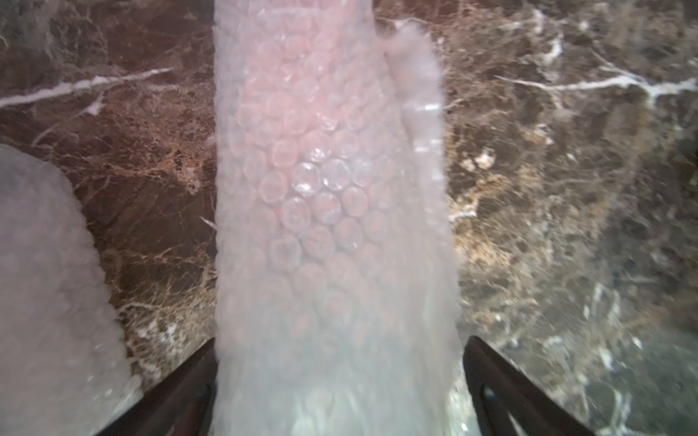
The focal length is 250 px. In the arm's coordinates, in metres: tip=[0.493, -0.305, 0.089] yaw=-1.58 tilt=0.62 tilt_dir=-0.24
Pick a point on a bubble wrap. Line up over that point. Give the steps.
Bubble wrap: at (69, 386)
Where the gripper would land: (327, 310)
Gap right in the picture ≈ -0.118 m
Gap up in the picture ≈ -0.020 m
Picture right, in the arm's axes = (cos(yaw), sin(yaw)) = (cos(-1.58), sin(-1.58)) = (-0.009, -1.000)
Picture up, in the arm's axes = (-sin(yaw), cos(yaw)) = (1.000, -0.009)
Move = gap right * picture right + gap up * picture up = -0.118 * (-0.009, -1.000) + (-0.020) * (1.000, -0.009) = (-0.019, 0.118) m
Target = tip + move = (0.493, -0.305) + (-0.019, 0.118) = (0.474, -0.187) m
Distance to move = sqrt((-0.019)^2 + 0.118^2) = 0.120 m
Lined up before moving (within 0.02 m)? 0.120 >= 0.02, so no
